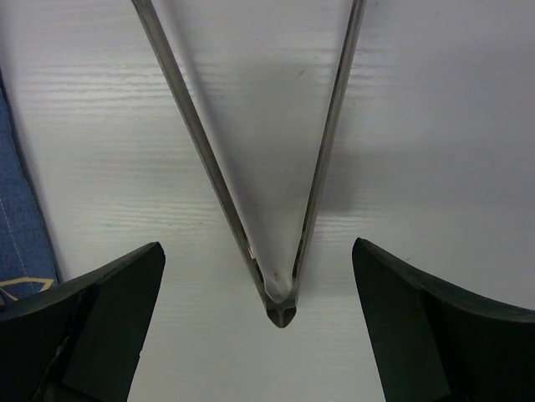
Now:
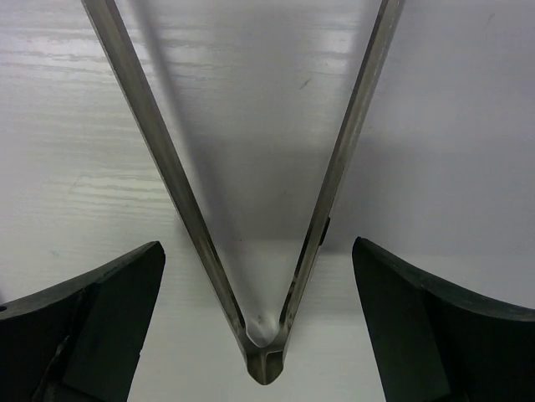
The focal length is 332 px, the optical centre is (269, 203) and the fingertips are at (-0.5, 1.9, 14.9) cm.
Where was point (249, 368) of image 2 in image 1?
[269, 317]
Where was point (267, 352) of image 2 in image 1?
[284, 307]
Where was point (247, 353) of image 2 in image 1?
[267, 307]
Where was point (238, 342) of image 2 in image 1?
[261, 297]
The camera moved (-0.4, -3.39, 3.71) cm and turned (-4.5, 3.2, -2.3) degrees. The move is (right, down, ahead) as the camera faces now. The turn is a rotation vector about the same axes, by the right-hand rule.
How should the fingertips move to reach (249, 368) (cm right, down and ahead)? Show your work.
Match in image 1: (269, 317)
Lens distortion: small
Without the rotation = (269, 317) rotated by (4.5, -3.2, 2.3) degrees = (247, 288)
Shift in y = 288 - 368 = -80 px
Pixels from centre = 288 - 203 = 85 px
Depth = (focal length * move down - pixels from centre * move ahead) / shift = (332 * (-3.39) - 85 * 3.71) / (-80) = (-1125.48 - 315.35) / (-80) = -1440.83 / (-80) = 18.0 cm
Right of the camera = (x - centre x) * depth / focal length = (249 - 269) * 18.0 / 332 = -1.1 cm
Down from the camera = (y - centre y) * depth / focal length = (368 - 203) * 18.0 / 332 = 8.9 cm
From the fingertips = (right, down, depth) - fingertips = (-1.1, 8.9, 18.0) - (-0.5, 1.9, 14.9) = (-0.6, 7.0, 3.1) cm
Between the fingers? no
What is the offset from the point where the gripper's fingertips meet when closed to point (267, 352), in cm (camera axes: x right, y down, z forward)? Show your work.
Match in image 1: (284, 307)
Lens distortion: small
Without the rotation = (284, 307) rotated by (4.5, -3.2, 2.3) degrees = (262, 279)
Shift in y = 279 - 352 = -73 px
Pixels from centre = 279 - 203 = 76 px
Depth = (focal length * move down - pixels from centre * move ahead) / shift = (332 * (-3.39) - 76 * 3.71) / (-73) = (-1125.48 - 281.96) / (-73) = -1407.44 / (-73) = 19.3 cm
Right of the camera = (x - centre x) * depth / focal length = (267 - 269) * 19.3 / 332 = -0.1 cm
Down from the camera = (y - centre y) * depth / focal length = (352 - 203) * 19.3 / 332 = 8.7 cm
From the fingertips = (right, down, depth) - fingertips = (-0.1, 8.7, 19.3) - (-0.5, 1.9, 14.9) = (0.4, 6.8, 4.4) cm
Between the fingers? no
